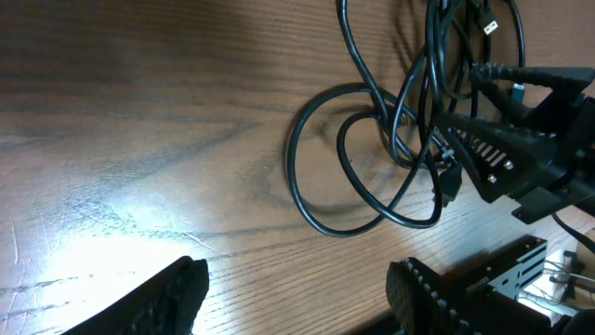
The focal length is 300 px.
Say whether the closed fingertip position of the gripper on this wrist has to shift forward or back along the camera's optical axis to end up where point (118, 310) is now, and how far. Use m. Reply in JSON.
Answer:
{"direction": "back", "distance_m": 0.033}

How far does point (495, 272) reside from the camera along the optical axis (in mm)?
379

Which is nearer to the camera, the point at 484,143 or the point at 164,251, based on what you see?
the point at 164,251

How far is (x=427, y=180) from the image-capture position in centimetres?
30.4

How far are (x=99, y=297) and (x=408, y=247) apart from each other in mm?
263

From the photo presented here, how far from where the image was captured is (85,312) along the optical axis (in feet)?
0.540

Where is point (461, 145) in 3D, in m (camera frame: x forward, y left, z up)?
(0.232, -0.125, 0.017)

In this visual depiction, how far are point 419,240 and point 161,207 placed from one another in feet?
0.835

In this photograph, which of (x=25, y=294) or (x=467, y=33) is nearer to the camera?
(x=25, y=294)

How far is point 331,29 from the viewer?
0.216m

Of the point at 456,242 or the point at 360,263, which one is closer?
the point at 360,263

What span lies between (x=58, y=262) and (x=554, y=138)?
11.81 inches

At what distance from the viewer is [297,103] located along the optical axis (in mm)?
212

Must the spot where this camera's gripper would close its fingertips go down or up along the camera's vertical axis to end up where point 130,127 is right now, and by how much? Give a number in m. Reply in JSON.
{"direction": "up", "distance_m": 0.056}

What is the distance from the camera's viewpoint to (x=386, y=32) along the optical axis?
24.3 cm

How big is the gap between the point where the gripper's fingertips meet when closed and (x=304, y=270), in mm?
153

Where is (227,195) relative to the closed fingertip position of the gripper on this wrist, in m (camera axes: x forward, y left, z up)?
(0.101, 0.046, 0.016)

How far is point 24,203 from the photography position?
0.143 metres

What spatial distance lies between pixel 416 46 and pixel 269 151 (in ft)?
0.544

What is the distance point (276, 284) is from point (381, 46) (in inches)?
8.07

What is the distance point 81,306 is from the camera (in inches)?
6.41

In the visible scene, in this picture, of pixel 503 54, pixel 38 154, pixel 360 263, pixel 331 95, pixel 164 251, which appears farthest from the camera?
pixel 503 54

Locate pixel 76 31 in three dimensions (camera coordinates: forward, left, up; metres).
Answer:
(0.142, 0.106, 0.065)

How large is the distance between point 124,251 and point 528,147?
0.252m

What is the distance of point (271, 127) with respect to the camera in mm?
204

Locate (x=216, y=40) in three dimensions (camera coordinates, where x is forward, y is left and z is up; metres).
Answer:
(0.176, 0.049, 0.075)

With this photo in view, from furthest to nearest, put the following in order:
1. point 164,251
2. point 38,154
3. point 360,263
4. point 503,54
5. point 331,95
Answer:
point 503,54 → point 360,263 → point 331,95 → point 164,251 → point 38,154
